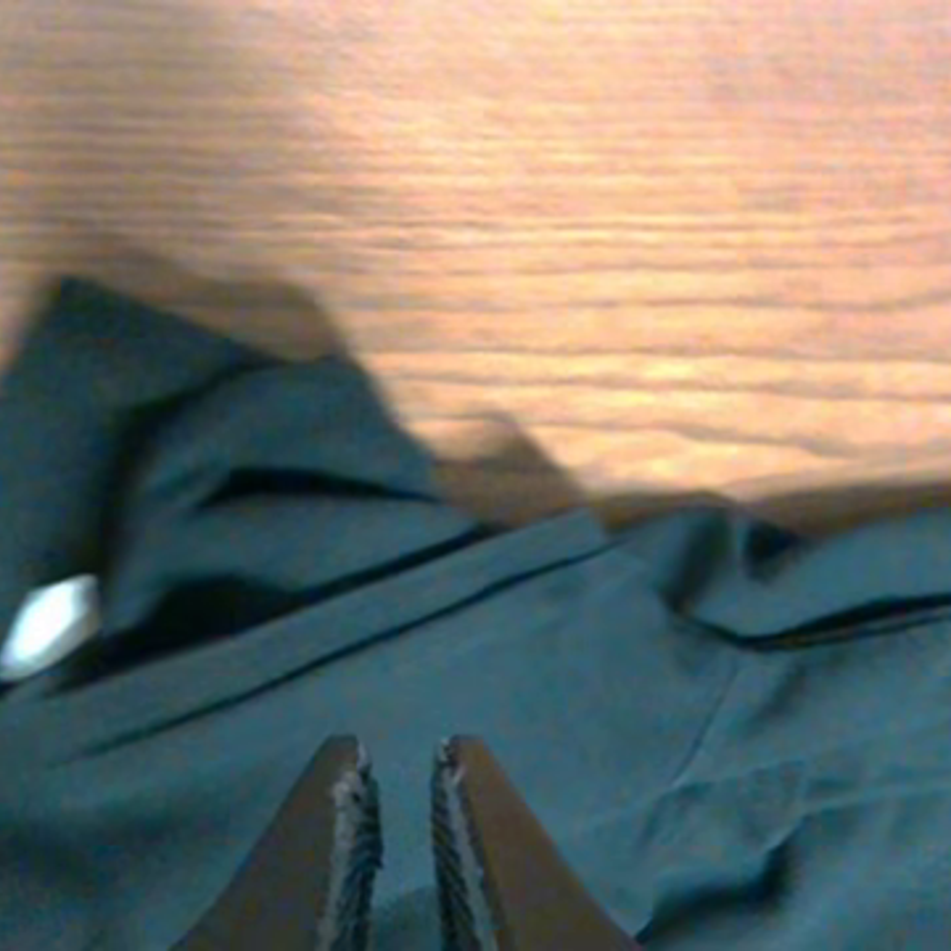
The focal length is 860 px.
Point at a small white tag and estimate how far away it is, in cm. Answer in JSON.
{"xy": [56, 624], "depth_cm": 22.8}
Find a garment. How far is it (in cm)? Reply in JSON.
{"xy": [870, 738], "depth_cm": 29.1}
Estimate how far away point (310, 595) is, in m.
0.24
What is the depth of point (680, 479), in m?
0.28
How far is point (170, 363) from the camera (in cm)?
23.9
